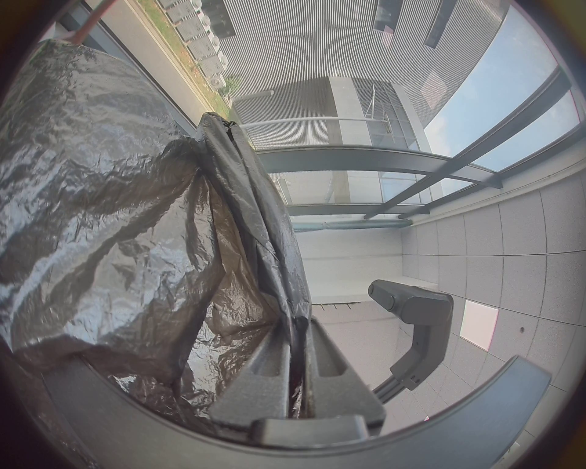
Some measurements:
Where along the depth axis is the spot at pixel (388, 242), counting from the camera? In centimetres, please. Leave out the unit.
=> 109.9
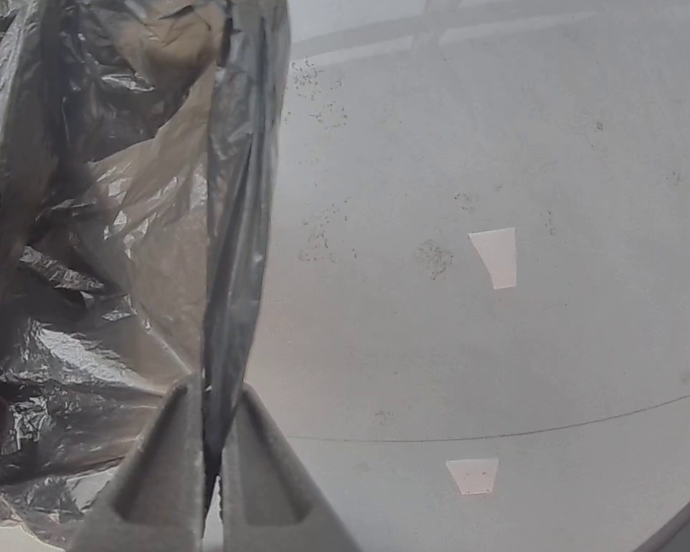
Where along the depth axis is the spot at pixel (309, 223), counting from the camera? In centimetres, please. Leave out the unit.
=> 34.8
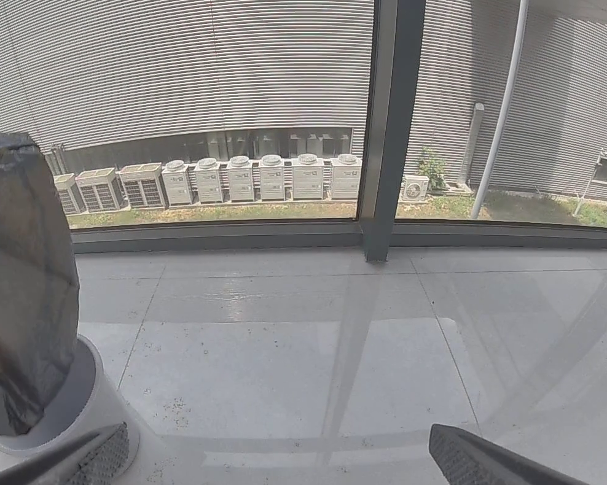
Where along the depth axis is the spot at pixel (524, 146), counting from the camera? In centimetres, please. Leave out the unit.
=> 95.3
